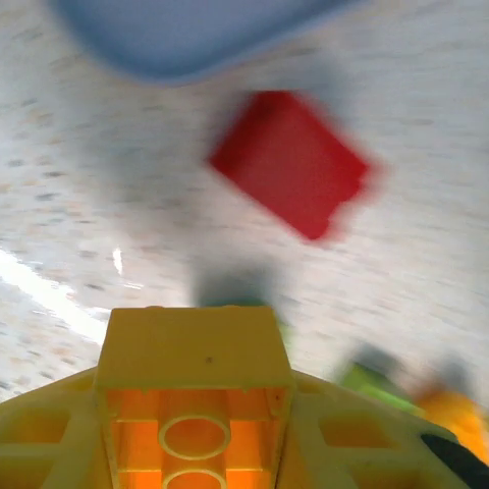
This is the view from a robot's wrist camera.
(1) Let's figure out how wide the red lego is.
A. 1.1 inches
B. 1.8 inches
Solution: A
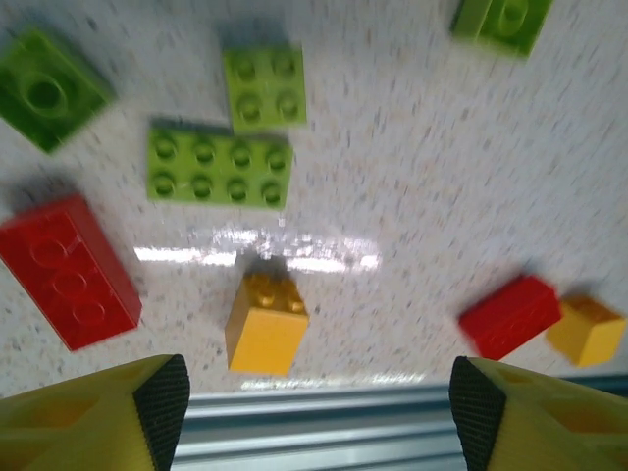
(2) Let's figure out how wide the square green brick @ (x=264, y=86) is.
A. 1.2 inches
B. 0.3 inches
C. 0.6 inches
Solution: A
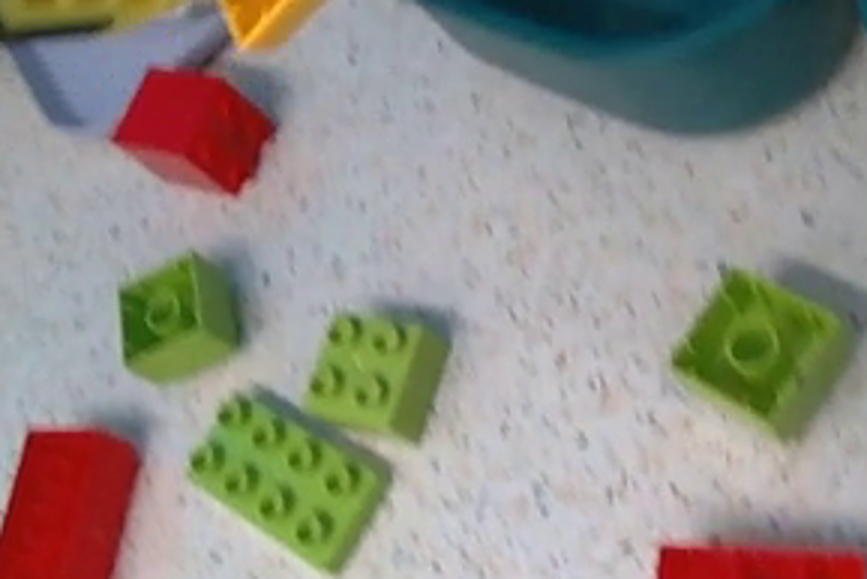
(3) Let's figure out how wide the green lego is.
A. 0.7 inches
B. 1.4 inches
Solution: B
